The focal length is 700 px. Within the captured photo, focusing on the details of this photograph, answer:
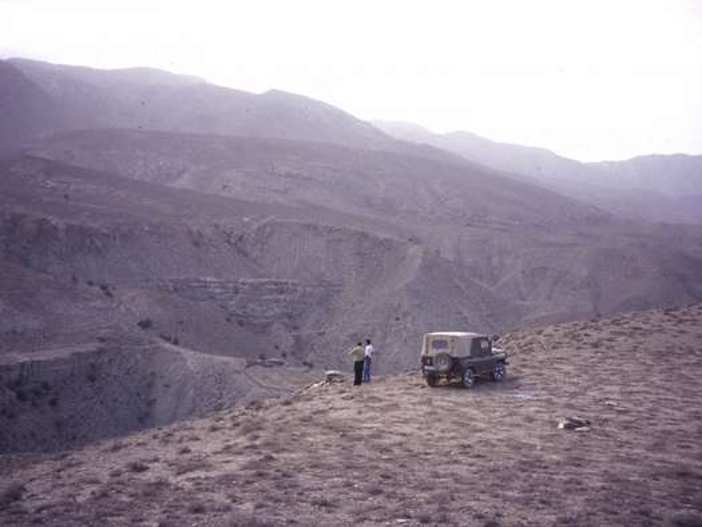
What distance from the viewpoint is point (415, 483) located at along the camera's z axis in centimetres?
1262

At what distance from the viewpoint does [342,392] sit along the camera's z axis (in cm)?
2222

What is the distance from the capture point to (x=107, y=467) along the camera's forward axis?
50.2ft

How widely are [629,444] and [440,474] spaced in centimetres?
480

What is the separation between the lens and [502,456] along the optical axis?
14292mm

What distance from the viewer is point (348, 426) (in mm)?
17236

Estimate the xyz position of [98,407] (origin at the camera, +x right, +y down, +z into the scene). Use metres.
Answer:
(-11.20, 6.37, 30.58)

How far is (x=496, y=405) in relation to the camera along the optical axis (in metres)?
19.0

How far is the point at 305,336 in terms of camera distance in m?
49.1

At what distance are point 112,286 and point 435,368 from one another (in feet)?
89.8

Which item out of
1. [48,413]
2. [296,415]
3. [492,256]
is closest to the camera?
[296,415]

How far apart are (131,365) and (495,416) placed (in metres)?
21.1

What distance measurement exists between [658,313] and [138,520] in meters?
32.2

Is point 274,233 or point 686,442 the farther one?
point 274,233

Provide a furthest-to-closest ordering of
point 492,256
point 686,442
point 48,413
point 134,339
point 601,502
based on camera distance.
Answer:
point 492,256, point 134,339, point 48,413, point 686,442, point 601,502

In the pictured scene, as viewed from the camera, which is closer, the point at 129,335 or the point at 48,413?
the point at 48,413

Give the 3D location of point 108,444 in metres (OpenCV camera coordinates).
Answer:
(-6.80, 5.09, 19.40)

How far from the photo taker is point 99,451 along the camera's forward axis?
17.9 meters

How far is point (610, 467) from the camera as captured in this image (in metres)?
13.5

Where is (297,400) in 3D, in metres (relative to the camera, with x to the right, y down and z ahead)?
(-1.68, 4.30, 21.80)

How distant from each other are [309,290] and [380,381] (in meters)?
29.2

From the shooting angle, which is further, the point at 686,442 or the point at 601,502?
the point at 686,442

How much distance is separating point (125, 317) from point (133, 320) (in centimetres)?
46
